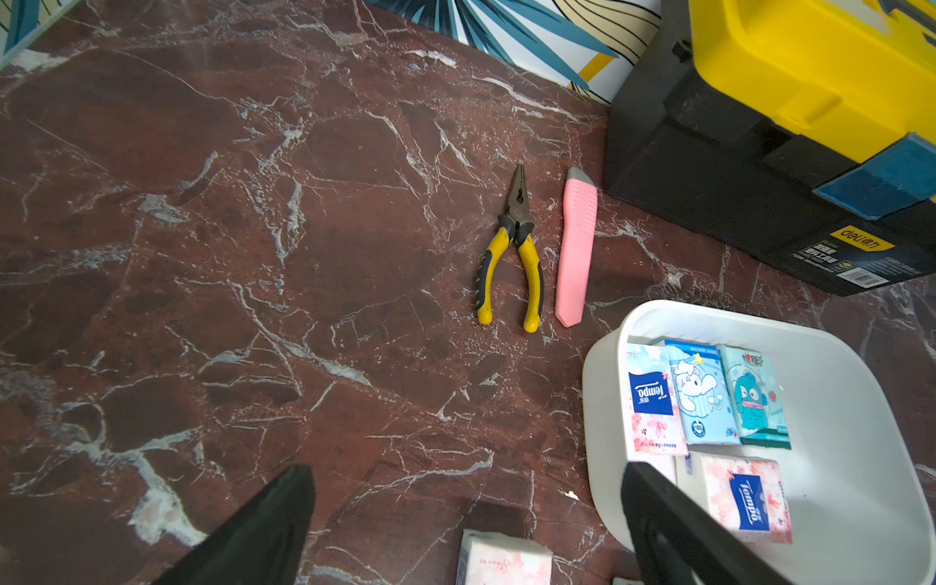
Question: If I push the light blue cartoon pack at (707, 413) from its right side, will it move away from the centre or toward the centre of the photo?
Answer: Toward the centre

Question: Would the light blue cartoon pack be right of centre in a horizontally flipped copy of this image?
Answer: No

